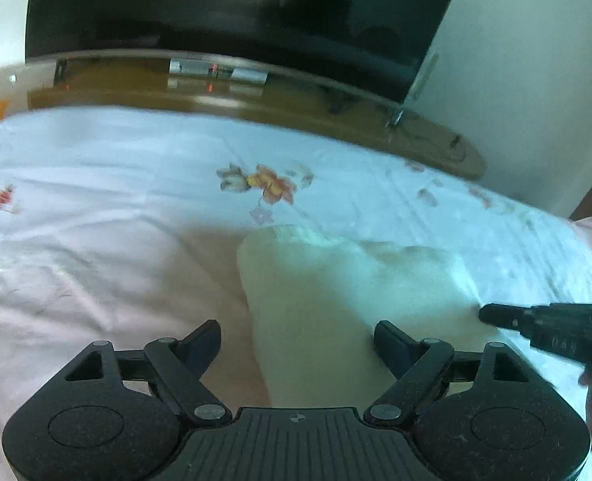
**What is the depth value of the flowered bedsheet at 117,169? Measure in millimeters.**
around 205 millimetres

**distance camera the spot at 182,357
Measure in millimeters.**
around 96 millimetres

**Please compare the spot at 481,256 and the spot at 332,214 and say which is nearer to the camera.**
the spot at 332,214

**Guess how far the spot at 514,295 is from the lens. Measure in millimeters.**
around 257 millimetres

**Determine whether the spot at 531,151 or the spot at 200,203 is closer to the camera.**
the spot at 200,203

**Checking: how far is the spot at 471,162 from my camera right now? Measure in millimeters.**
around 896 millimetres

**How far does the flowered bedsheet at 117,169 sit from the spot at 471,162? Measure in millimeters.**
around 1045 millimetres

